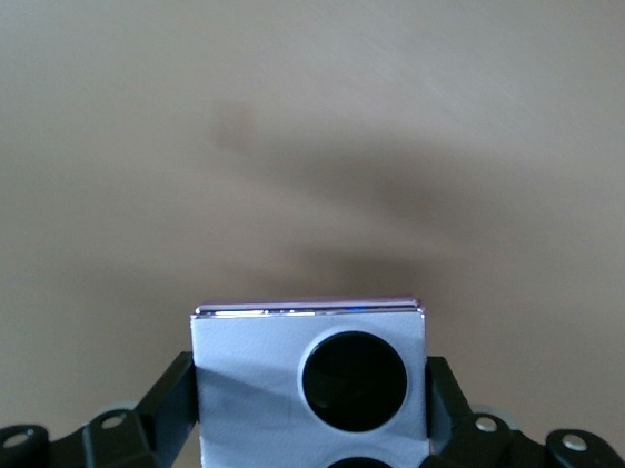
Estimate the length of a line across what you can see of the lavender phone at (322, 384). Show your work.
Actual span ≈ 7.4 cm
Edge pixels: (198, 388), (425, 381)
Span in the image = √((425 − 198)² + (388 − 381)²) = 227 px
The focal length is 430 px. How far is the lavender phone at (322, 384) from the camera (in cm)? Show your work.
Depth = focal length × actual span / span in the image = 430 × 7.4 / 227 = 14.0 cm
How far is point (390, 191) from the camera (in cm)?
26.3
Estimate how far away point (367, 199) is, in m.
0.266
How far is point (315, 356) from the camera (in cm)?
13.7
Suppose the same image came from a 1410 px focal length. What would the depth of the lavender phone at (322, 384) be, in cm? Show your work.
Depth = focal length × actual span / span in the image = 1410 × 7.4 / 227 = 46.0 cm
